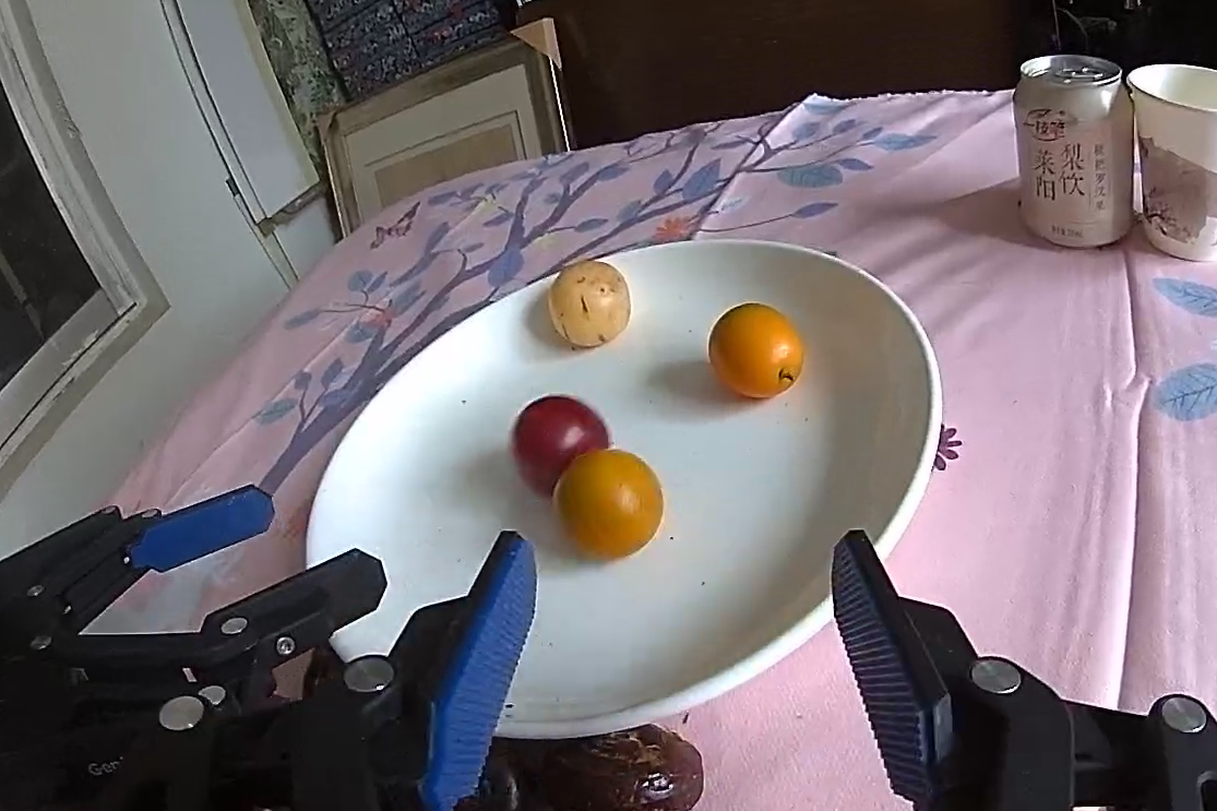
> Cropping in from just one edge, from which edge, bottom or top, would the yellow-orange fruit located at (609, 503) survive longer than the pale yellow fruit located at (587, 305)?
top
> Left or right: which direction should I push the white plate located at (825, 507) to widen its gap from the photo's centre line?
right
